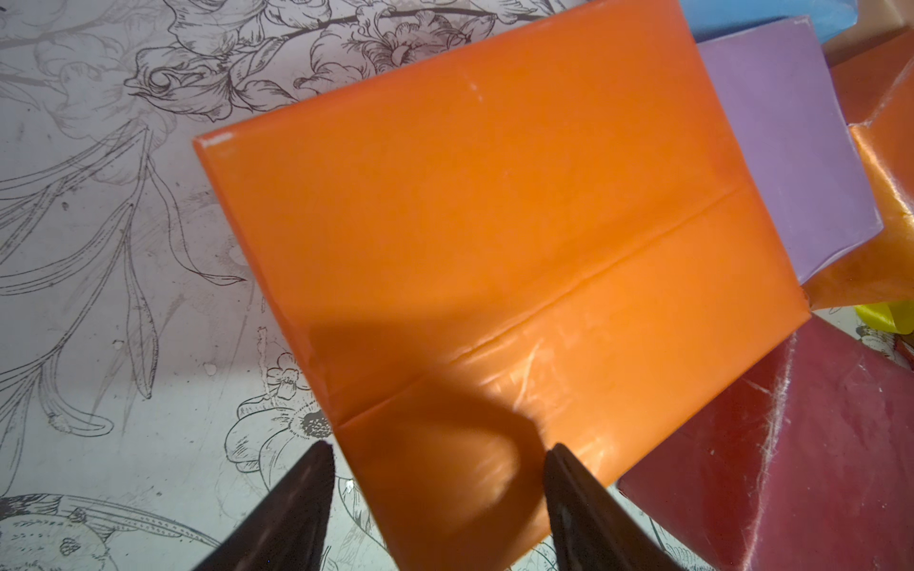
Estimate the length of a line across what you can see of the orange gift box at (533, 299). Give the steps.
True span ≈ 13.4 cm
Endpoints: (429, 59), (612, 481)
Apparent span = √((612 − 429)² + (481 − 59)²) = 460 px
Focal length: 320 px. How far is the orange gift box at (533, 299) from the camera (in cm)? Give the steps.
Depth = focal length × true span / apparent span = 320 × 13.4 / 460 = 9.3 cm
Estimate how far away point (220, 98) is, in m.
0.18
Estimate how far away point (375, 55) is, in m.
0.21
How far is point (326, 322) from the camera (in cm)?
8.3
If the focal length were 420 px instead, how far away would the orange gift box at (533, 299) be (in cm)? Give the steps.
Depth = focal length × true span / apparent span = 420 × 13.4 / 460 = 12.2 cm
